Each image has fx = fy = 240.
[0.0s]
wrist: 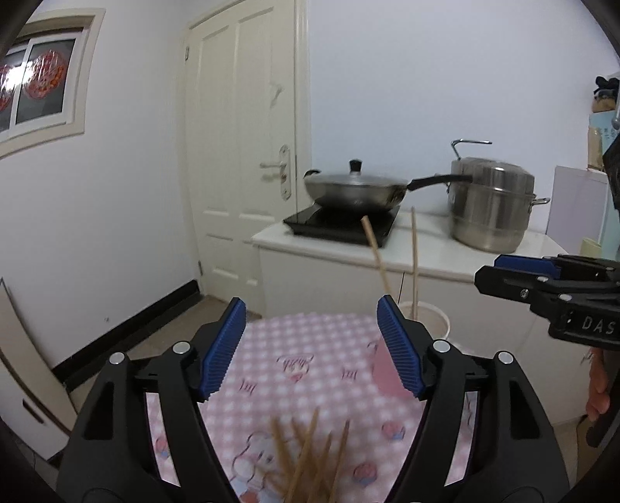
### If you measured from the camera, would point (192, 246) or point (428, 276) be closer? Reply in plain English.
Point (428, 276) is nearer the lens.

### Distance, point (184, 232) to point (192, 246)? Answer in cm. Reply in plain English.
About 12.0 cm.

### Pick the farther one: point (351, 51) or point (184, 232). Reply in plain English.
That would be point (184, 232).

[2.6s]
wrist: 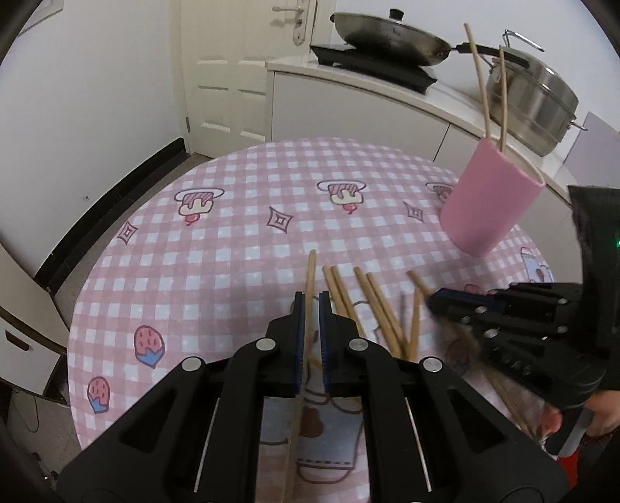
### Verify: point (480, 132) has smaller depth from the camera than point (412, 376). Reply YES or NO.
NO

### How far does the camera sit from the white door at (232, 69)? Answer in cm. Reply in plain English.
91.5 cm from the camera.

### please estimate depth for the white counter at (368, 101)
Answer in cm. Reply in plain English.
About 39.6 cm from the camera.

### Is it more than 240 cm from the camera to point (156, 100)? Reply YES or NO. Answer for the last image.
NO

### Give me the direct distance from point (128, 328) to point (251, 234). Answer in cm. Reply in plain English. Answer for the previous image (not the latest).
Best guess: 105.7 cm.

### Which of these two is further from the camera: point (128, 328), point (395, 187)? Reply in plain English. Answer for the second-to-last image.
point (128, 328)

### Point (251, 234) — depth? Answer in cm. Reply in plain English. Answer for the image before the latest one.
128.4 cm from the camera.

